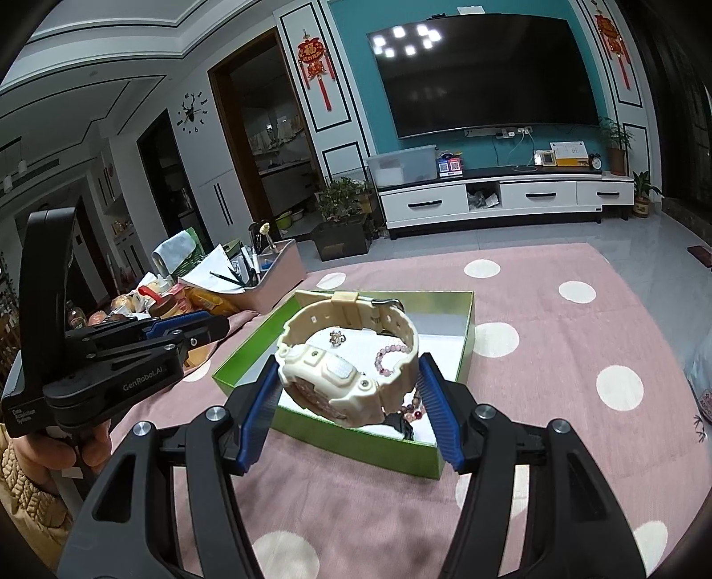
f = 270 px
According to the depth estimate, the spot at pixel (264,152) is 3.7 m from the camera.
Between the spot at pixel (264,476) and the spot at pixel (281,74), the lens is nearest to the spot at pixel (264,476).
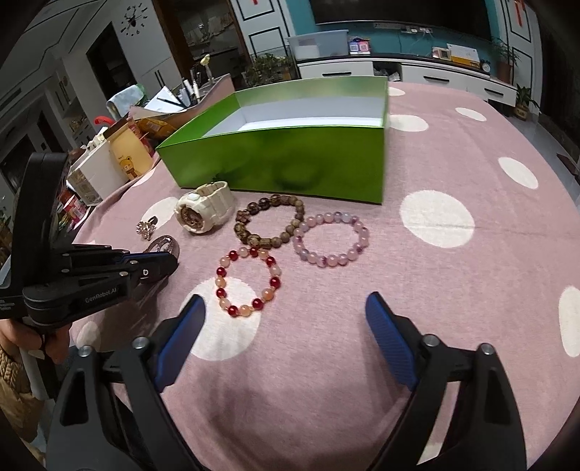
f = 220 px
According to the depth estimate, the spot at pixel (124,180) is 0.4 m from the camera.
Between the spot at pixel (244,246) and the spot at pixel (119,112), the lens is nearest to the spot at pixel (244,246).
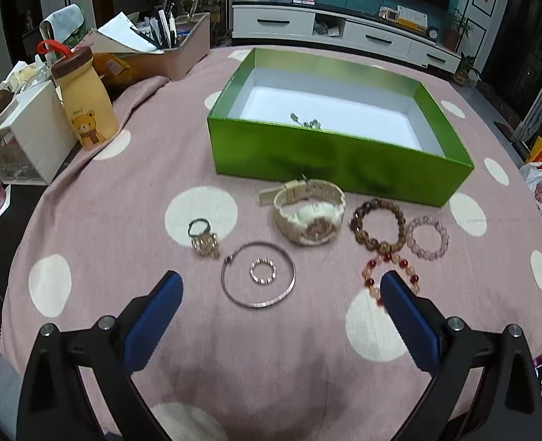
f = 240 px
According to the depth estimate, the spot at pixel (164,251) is 0.2 m from the camera.
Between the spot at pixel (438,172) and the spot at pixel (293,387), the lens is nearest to the spot at pixel (293,387).
